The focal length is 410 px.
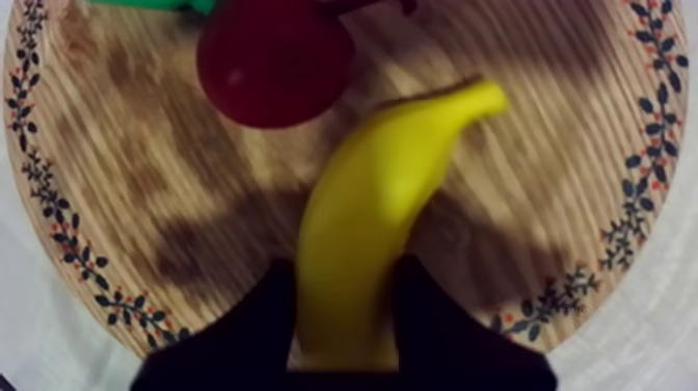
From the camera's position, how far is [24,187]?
146 millimetres

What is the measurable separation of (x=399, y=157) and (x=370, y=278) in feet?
0.130

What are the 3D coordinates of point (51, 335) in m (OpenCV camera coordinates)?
(-0.181, 0.081, 0.175)

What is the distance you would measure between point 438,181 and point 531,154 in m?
0.036

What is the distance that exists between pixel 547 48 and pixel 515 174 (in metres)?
0.047

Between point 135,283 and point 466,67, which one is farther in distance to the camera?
point 135,283

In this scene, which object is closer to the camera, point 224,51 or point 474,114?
point 224,51

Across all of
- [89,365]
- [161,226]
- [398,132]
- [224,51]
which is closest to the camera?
[224,51]

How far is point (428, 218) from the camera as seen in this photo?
0.469 feet

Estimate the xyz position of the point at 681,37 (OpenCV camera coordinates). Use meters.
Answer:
(0.126, -0.062, 0.112)

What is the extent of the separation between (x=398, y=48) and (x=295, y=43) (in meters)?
0.046

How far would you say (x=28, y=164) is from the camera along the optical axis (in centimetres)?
14.4

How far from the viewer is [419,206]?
13.1 cm

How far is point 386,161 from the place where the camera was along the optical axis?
0.124 m

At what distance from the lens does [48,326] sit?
17.4 centimetres

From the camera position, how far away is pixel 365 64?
13.5cm

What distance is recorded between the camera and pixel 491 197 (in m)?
0.138

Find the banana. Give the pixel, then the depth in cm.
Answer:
(364, 208), 12.5 cm
